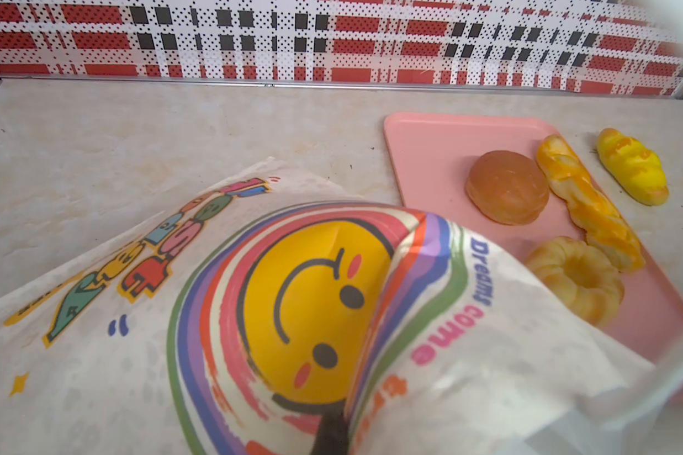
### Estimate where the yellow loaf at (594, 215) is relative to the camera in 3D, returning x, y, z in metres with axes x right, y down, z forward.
(0.285, -0.007, 0.427)

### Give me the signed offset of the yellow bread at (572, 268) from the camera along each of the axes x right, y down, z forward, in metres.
(0.217, 0.042, 0.357)

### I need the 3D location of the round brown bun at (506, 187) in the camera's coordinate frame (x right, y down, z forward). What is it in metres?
(0.177, -0.035, 0.412)

